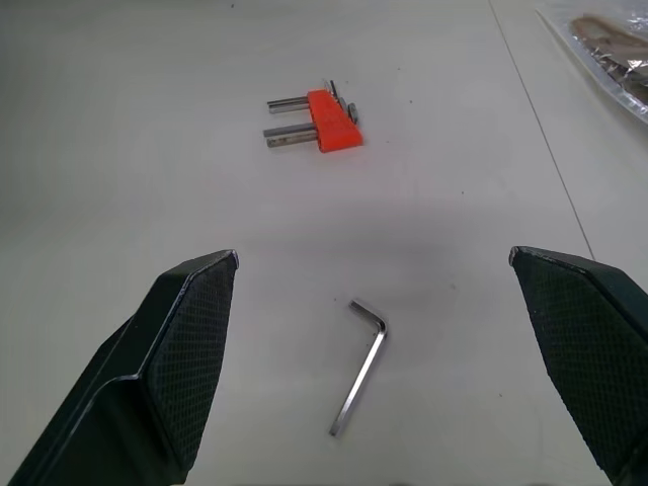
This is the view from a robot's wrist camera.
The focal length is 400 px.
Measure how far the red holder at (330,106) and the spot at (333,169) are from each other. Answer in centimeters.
4.8 cm
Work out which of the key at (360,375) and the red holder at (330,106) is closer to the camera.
the key
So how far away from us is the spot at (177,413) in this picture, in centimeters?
6.6 cm
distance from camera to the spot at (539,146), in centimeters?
32.5 cm
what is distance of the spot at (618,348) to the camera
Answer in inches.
2.6 in
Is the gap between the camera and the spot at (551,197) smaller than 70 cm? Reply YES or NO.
YES
